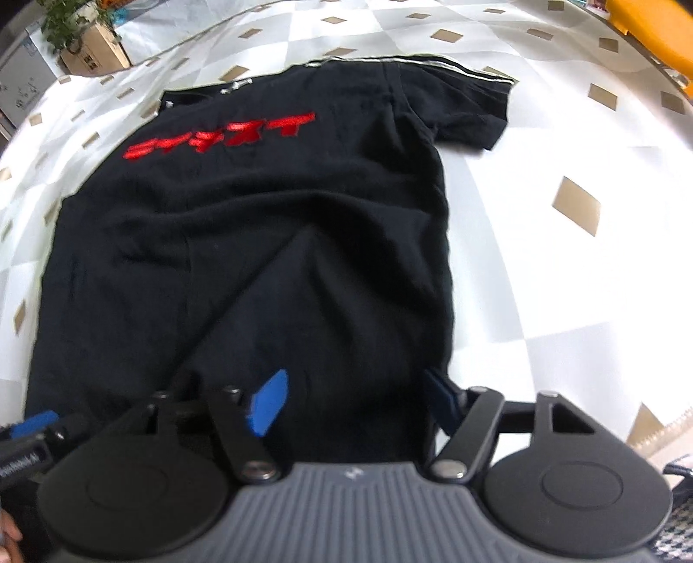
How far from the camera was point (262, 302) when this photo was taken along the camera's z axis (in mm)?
163

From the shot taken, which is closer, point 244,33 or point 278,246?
point 278,246

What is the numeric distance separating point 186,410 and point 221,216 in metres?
0.170

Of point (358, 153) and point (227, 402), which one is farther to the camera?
point (358, 153)

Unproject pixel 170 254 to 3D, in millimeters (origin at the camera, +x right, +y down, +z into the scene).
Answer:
(-137, -34, 211)

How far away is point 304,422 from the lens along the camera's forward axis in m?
0.140

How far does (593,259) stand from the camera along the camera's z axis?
0.628 feet

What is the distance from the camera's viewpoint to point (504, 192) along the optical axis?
218 millimetres

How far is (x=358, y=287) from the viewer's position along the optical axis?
6.74 inches

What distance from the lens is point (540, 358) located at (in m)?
0.171

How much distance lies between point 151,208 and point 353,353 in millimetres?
222

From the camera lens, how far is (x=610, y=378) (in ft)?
0.525

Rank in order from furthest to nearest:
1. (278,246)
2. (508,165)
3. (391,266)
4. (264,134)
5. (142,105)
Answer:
1. (142,105)
2. (264,134)
3. (508,165)
4. (278,246)
5. (391,266)

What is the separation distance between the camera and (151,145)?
0.890ft

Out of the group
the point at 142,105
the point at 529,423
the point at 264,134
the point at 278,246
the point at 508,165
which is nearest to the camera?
the point at 529,423

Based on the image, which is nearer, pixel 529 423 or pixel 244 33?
pixel 529 423

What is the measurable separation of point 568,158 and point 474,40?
11.38 inches

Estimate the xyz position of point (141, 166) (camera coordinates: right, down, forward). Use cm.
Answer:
(-21.7, -13.6, 25.6)

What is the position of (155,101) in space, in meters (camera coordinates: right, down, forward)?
(-0.372, -0.370, 0.431)

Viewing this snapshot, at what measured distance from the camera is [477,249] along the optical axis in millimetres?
202

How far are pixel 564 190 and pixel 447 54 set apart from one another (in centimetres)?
26.4

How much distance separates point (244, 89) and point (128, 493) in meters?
0.390

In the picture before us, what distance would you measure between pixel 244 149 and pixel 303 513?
0.925 ft
